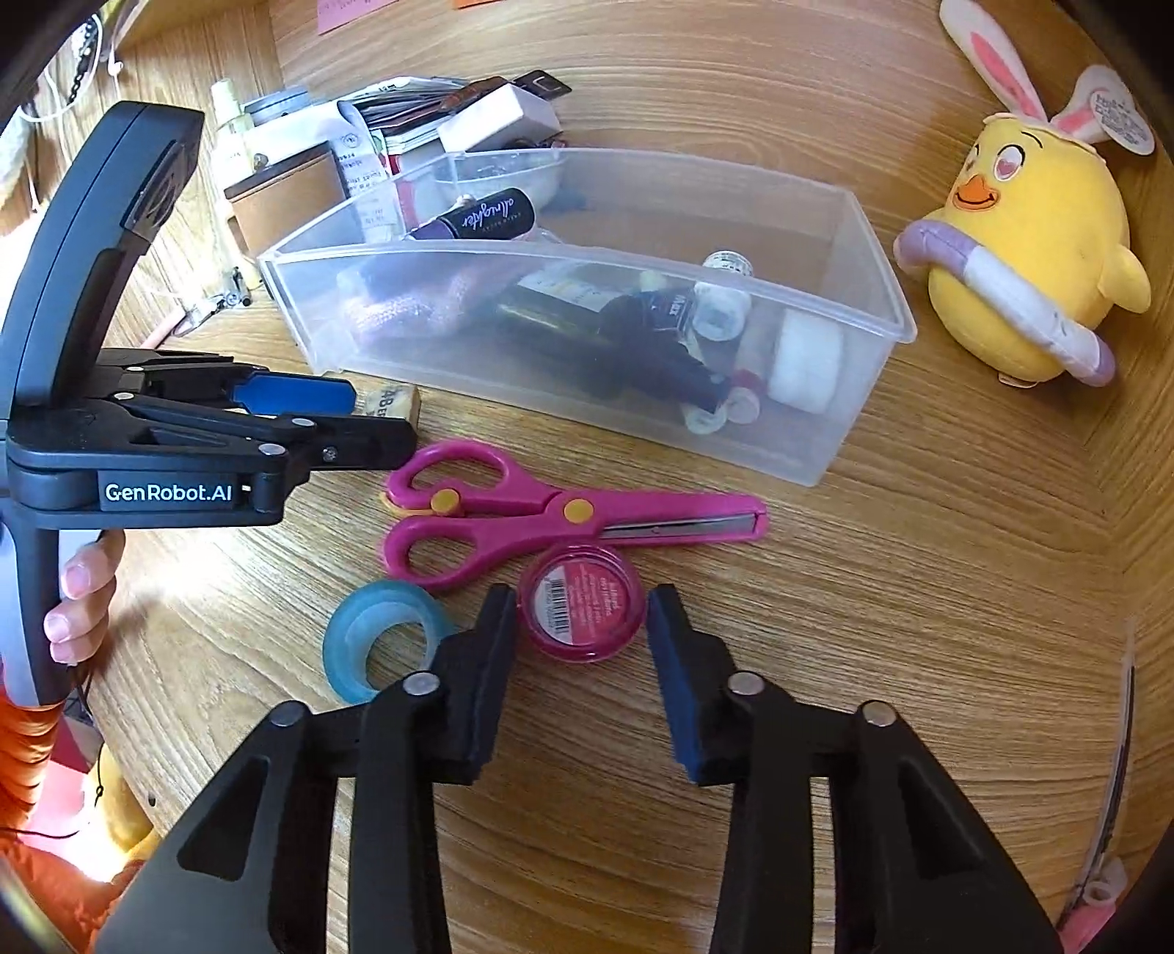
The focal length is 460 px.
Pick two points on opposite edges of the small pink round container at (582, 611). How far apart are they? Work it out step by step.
Physical size ≈ 3.4 cm
Opposite edges: (581, 545), (581, 663)
Size in the image = 663 - 545 = 118 px
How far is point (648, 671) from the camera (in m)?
0.118
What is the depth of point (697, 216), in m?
0.221
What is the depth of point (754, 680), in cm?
7.6
